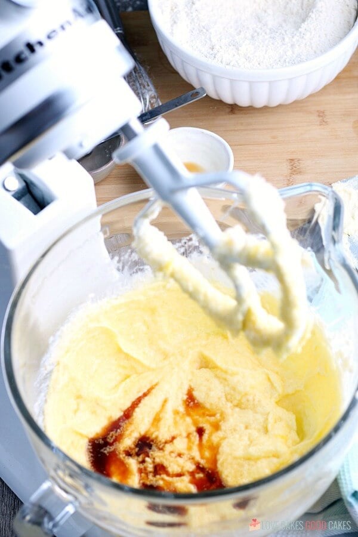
Is the surface at (67, 322) further away from the camera than the white ceramic bowl at (201, 149)? no
Measure the straight-line distance from the surface at (34, 278) to the white ceramic bowl at (201, 149). In millimeters, please. Approximately 251 mm.
Work out how far the surface at (49, 297) is from the camera's viewpoint. In millimeters, please. About 735 mm from the camera.
What's the distance from my viewpoint to the surface at (34, 278), in millimeters? About 707 mm from the camera.
Can you tell how far the surface at (130, 460) is from the camera, in millimeters? The surface at (130, 460) sits about 680 mm away.
Taking depth into account, what's the distance between the surface at (130, 460) and the surface at (49, 297), in millimeters? It comes to 138 mm.
